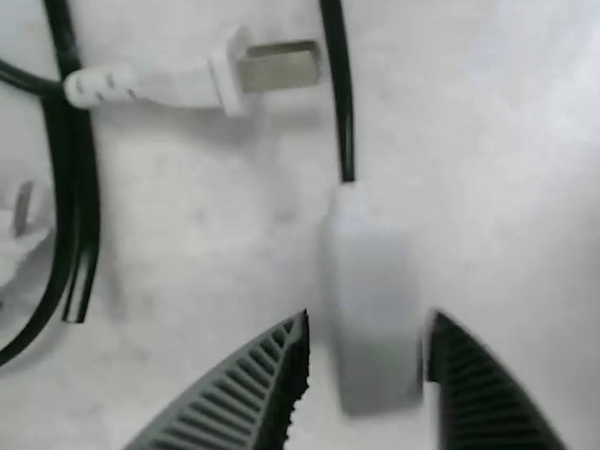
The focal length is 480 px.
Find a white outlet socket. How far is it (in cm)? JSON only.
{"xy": [370, 273], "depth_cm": 12.1}
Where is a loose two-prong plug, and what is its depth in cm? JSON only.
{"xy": [202, 82], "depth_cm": 9.4}
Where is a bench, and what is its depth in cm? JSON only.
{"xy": [550, 145], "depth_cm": 11.9}
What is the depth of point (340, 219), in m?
0.119
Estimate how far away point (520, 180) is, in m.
0.123
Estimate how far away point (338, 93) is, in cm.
10.9
